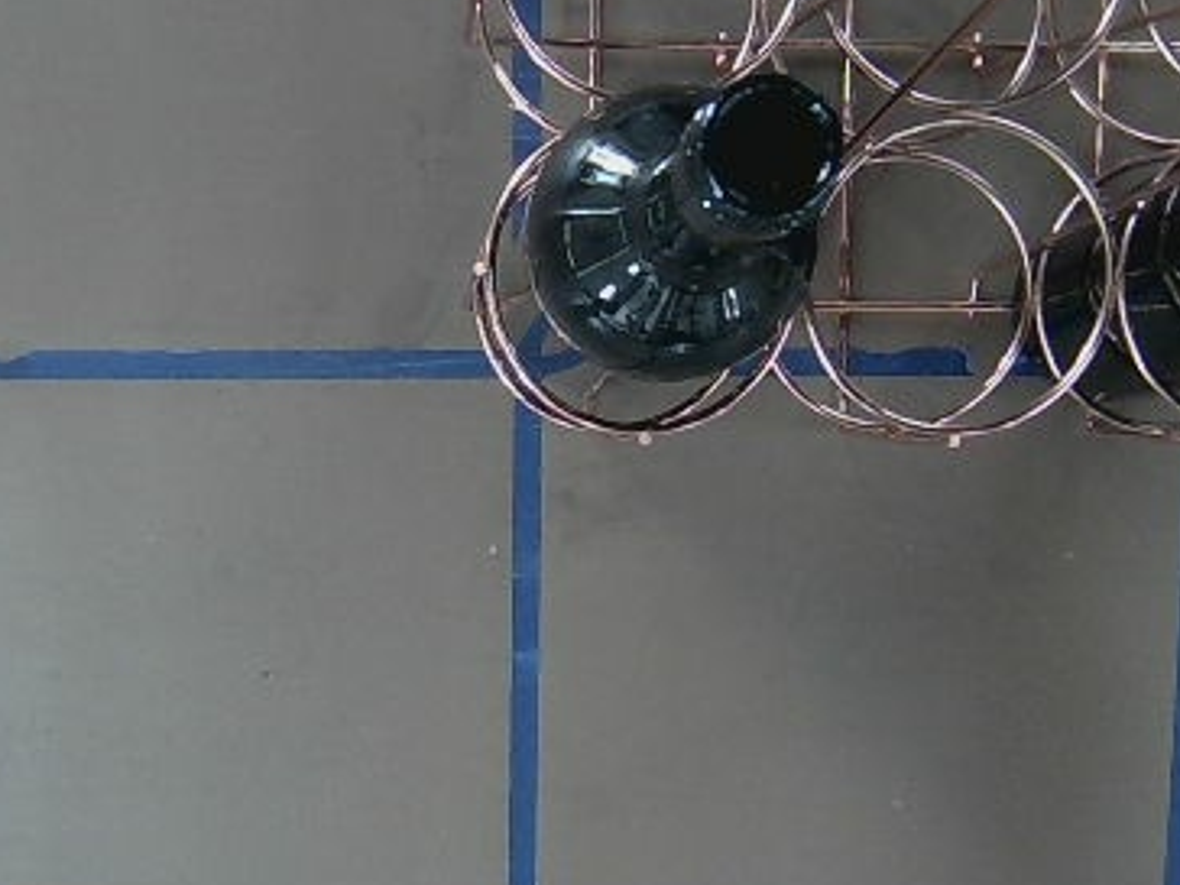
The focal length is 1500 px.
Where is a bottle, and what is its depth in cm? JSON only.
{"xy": [679, 199], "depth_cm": 29.6}
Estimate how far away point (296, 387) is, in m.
0.523
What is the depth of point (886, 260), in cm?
52.1
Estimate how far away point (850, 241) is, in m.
0.520
